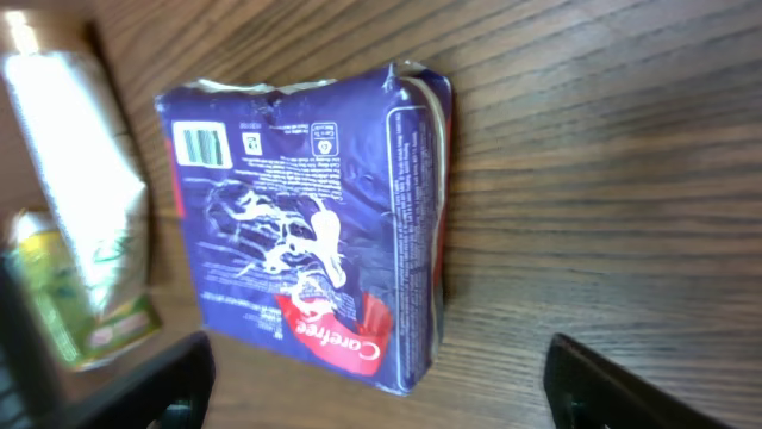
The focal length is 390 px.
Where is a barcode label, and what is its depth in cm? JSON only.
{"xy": [203, 149], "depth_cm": 16.8}
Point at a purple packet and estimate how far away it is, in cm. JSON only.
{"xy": [311, 160], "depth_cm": 14.2}
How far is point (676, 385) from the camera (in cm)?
15.1
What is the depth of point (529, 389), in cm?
18.3
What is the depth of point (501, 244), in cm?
17.0
